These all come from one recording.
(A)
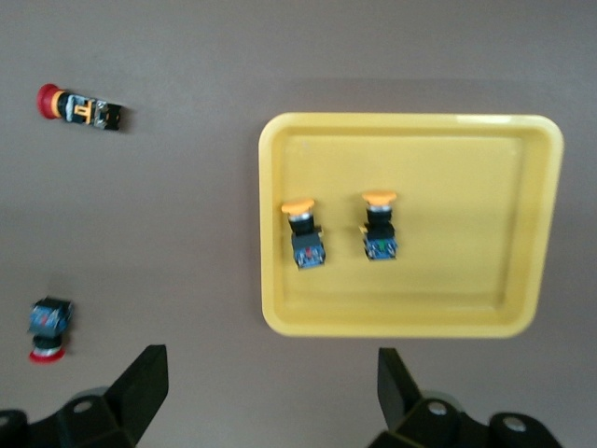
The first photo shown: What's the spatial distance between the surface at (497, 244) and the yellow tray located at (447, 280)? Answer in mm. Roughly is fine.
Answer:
76 millimetres.
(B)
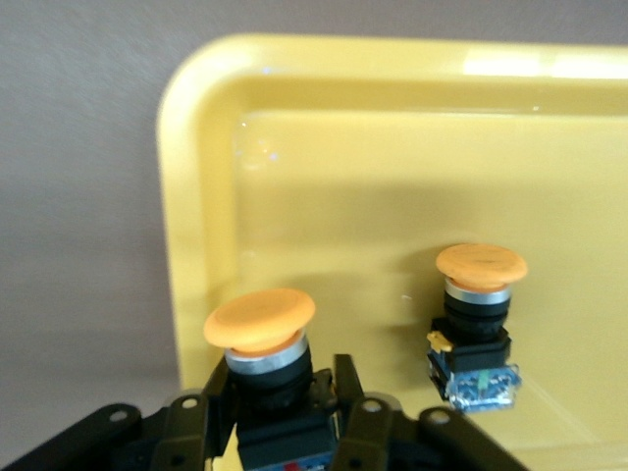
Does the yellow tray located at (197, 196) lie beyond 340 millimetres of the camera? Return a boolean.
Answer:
False
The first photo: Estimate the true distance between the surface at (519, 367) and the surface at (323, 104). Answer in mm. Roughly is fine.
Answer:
432 millimetres.
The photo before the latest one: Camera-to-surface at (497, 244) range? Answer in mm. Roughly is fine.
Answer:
445 millimetres.
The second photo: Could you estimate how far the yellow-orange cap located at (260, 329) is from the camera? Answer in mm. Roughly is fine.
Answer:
126 millimetres.
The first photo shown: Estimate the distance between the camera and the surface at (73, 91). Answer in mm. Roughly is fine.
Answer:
410 millimetres.
